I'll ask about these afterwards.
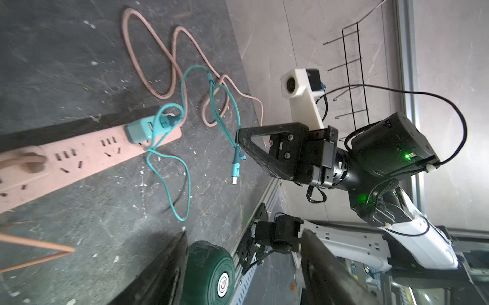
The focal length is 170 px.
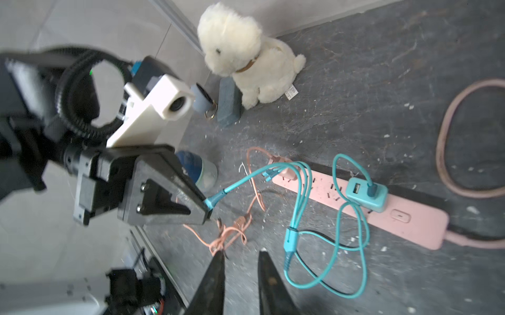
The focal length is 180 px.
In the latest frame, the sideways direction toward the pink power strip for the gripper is right.
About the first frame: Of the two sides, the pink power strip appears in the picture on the left.
